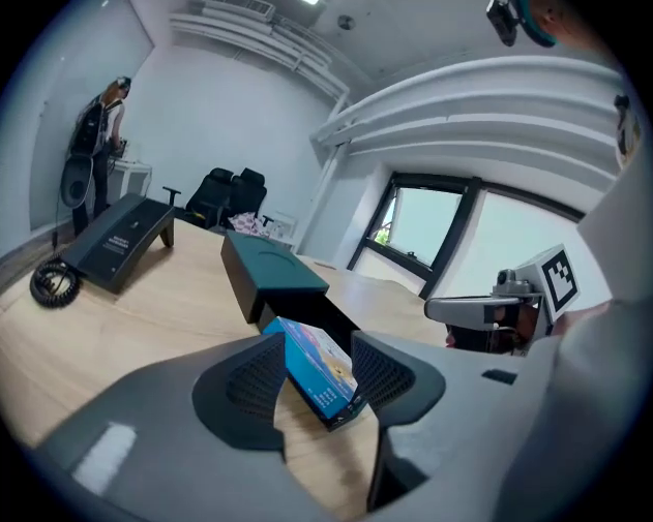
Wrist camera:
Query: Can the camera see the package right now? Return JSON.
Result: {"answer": true}
